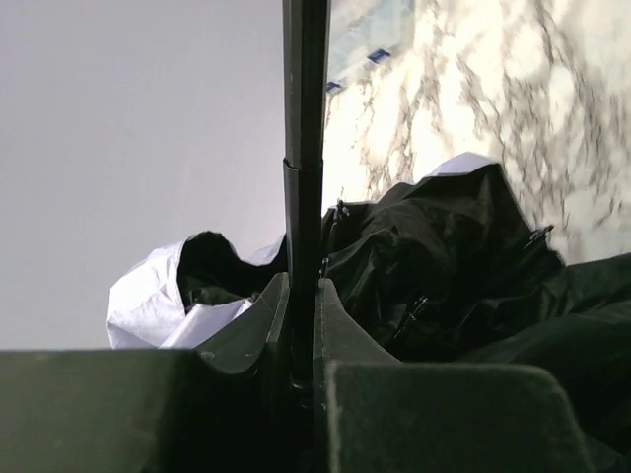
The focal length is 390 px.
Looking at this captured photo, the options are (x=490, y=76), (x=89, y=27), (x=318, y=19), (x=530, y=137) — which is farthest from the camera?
(x=89, y=27)

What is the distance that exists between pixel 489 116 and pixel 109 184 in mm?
513

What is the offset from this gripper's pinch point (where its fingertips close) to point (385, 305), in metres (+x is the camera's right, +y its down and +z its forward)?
(0.047, 0.020, 0.082)

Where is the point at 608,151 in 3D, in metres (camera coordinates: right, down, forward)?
(0.275, -0.085, 0.361)

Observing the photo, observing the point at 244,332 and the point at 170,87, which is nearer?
the point at 244,332

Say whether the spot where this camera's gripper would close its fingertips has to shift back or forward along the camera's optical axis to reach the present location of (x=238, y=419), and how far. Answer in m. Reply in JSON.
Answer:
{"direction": "back", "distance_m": 0.100}

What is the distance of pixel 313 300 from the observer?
0.118 m

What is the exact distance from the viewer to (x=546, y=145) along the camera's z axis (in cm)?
40.6

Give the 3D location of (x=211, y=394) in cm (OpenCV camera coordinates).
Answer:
(-1.0, 1.5, 3.8)

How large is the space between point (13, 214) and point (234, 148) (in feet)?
1.053

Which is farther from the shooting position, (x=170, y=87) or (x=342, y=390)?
(x=170, y=87)

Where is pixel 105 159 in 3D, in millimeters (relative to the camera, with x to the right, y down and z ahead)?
(-298, -115, 538)

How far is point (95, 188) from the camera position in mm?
532

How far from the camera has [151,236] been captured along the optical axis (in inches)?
22.81

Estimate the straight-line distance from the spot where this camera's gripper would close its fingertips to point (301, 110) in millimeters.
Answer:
82

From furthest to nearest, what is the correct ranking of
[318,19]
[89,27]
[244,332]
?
[89,27] → [244,332] → [318,19]

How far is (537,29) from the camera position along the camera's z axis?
43.0 cm

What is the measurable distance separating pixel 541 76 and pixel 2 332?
70.7 cm

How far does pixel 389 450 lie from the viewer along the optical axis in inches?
1.16

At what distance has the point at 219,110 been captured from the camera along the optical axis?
63.3 cm

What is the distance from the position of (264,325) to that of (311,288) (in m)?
0.032

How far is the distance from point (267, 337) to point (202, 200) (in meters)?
0.572

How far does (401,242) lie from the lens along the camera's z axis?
22.5cm

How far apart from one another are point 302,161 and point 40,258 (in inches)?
21.39

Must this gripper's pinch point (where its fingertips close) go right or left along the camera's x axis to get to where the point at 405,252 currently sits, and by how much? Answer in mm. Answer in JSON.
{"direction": "right", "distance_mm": 58}

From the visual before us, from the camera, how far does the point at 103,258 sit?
54.1 cm

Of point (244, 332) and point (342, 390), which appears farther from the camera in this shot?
point (244, 332)
